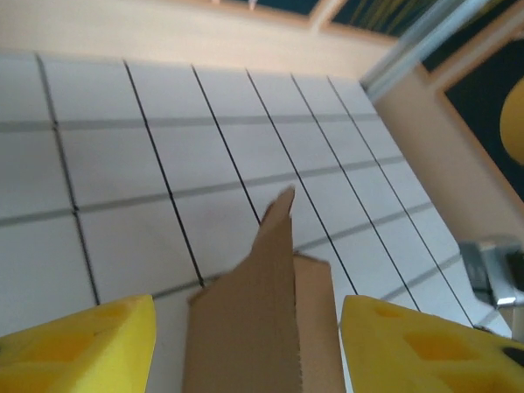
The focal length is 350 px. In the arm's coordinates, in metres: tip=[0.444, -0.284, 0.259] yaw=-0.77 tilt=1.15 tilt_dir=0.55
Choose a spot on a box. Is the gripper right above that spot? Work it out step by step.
Box: pixel (264, 335)
Spot straight below the gripper: (94, 387)
Offset right in the picture ≈ 0.056 m
Offset up in the picture ≈ 0.014 m
Picture right, in the arm's axes = (cos(yaw), sin(yaw)) = (cos(-0.77), sin(-0.77)) = (0.718, -0.696)
Picture up, in the arm's axes = (-sin(yaw), cos(yaw)) = (0.696, 0.718)
Move = offset right * picture right + offset up * picture up = 0.056 * (0.718, -0.696) + 0.014 * (0.696, 0.718) = (0.050, -0.029) m
Target = tip + move = (0.444, -0.284) + (0.050, -0.029) = (0.494, -0.313) m
Distance to move = sqrt(0.050^2 + (-0.029)^2) = 0.058 m
Lined up (within 0.02 m)? 0.058 >= 0.02, so no
